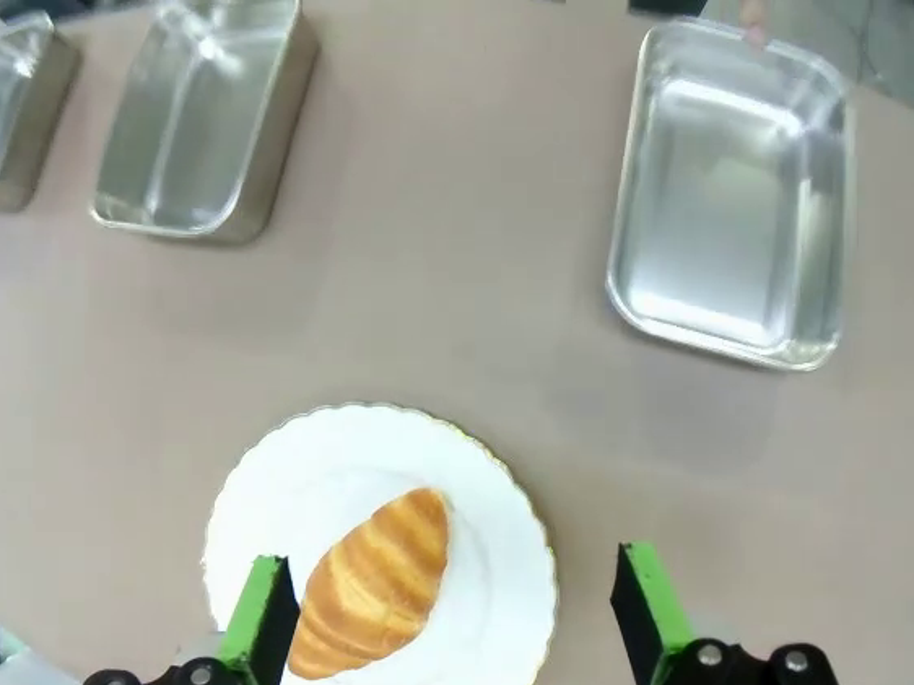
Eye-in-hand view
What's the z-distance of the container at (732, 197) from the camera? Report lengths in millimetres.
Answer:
301 millimetres
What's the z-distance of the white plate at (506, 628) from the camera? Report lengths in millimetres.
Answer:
318 millimetres
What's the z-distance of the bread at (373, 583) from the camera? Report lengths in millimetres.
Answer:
303 millimetres
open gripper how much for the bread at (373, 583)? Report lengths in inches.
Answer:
2.8 inches
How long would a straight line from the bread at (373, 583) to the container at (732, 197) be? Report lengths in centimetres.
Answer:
30.3 centimetres
